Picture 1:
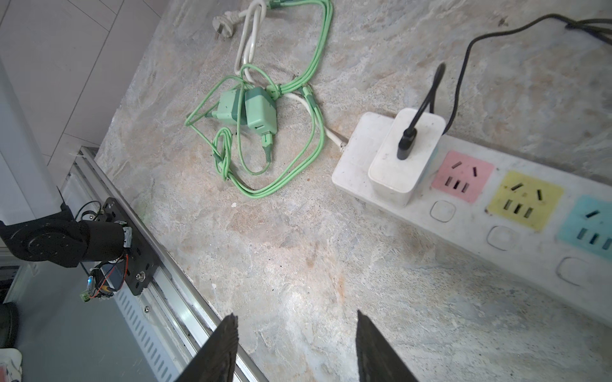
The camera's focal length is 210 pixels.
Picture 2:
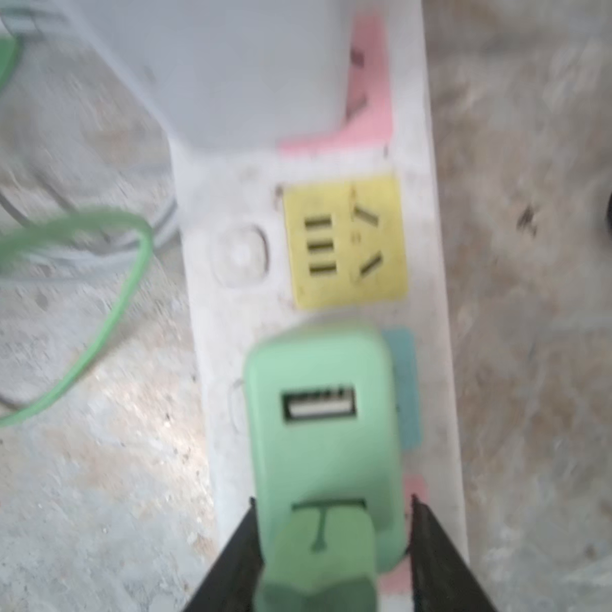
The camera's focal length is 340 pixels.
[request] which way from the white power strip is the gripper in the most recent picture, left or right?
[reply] right
